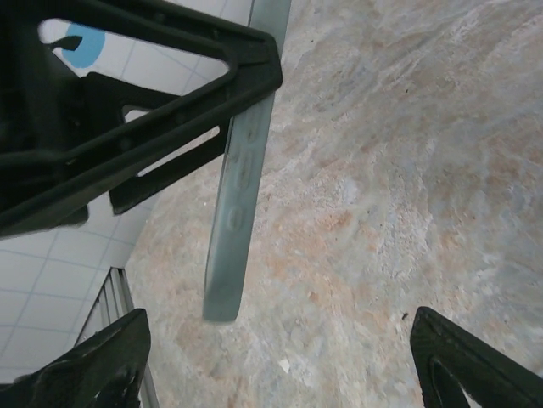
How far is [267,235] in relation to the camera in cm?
31.6

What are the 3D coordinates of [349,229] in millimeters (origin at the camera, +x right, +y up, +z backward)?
(55, -19, -245)

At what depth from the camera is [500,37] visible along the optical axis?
0.20 meters

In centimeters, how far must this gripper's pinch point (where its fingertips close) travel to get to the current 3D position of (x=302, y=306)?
16.7

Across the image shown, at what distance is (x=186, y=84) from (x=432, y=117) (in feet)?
1.62

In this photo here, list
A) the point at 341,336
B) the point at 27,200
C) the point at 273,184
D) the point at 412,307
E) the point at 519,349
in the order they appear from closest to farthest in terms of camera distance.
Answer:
the point at 27,200 < the point at 519,349 < the point at 412,307 < the point at 341,336 < the point at 273,184

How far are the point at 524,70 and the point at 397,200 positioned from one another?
0.333 ft

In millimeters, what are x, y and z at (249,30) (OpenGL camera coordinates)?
(-7, 47, -89)

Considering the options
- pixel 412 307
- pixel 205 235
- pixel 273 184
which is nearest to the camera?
pixel 412 307

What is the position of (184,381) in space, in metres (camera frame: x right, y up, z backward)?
(-0.093, -0.183, -0.341)

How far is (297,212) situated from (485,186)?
5.89 inches

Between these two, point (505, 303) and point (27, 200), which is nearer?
point (27, 200)

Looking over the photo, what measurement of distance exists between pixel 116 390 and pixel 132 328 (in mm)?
15

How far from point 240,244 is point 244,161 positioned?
0.96 inches

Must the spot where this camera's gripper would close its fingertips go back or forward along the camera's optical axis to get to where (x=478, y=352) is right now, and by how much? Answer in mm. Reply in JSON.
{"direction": "back", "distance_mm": 29}

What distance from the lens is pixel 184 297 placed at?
0.40 m

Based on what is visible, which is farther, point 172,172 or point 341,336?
point 341,336

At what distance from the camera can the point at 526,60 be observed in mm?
189

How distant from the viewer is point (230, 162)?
9.7 centimetres

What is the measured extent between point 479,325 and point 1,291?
0.71m

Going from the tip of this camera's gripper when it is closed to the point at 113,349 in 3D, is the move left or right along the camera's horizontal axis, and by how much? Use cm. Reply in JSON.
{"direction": "left", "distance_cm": 3.8}

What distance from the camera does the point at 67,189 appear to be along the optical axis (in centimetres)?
7.0

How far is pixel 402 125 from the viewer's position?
0.785 feet

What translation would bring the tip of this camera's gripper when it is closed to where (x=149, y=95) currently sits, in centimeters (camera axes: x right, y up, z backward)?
(-6.3, 8.8, -6.7)

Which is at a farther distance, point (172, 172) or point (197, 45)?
point (172, 172)

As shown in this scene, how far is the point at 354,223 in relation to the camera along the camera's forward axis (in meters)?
0.24

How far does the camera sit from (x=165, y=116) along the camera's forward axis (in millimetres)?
82
